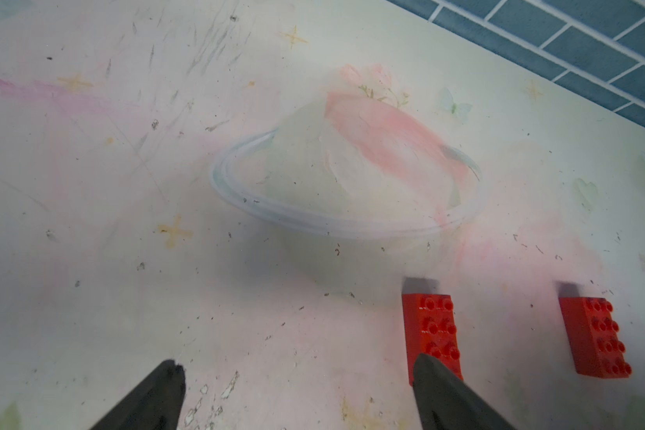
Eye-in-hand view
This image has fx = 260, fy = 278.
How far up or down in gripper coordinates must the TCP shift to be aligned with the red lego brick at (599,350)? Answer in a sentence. The up/down offset of the red lego brick at (599,350) from the tool axis, in the tool frame, is 114 mm down.
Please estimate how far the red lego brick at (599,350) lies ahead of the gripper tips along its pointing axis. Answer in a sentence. The fingertips would draw level with the red lego brick at (599,350) after a forward move of 91 mm.
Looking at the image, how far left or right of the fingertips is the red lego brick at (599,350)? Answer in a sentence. The left/right gap between the gripper fingers and the red lego brick at (599,350) measures 263 mm right.
